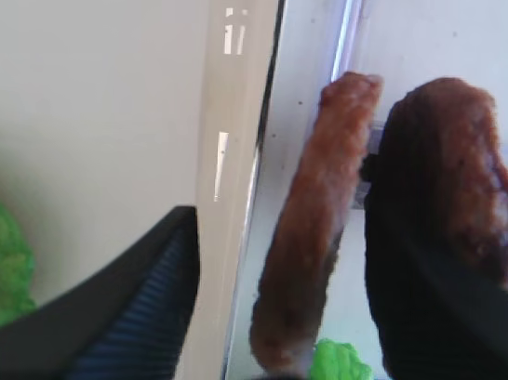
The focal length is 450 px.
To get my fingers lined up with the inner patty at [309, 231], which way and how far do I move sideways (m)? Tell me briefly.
Something like 0.006 metres to the right.
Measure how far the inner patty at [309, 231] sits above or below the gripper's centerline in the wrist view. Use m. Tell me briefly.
Around 0.015 metres up, I think.
